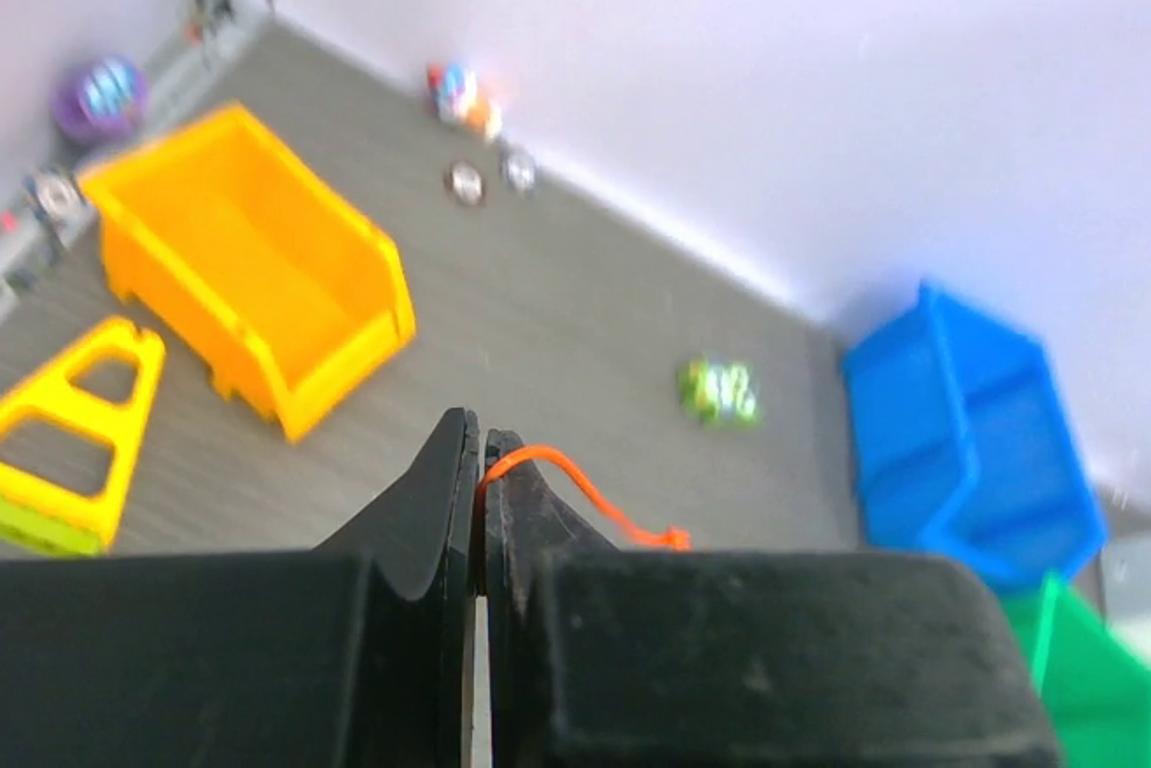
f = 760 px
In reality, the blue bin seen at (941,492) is 19.8 cm wide.
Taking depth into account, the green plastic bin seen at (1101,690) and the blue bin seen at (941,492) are 22.2 cm apart.
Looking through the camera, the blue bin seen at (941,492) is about 57.9 cm away.
